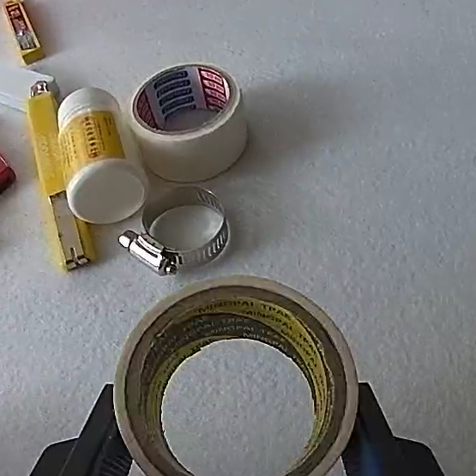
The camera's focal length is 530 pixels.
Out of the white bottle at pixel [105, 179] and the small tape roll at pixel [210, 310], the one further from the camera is the white bottle.
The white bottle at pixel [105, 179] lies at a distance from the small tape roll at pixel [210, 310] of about 0.11 meters.
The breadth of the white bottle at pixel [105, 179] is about 0.03 meters.
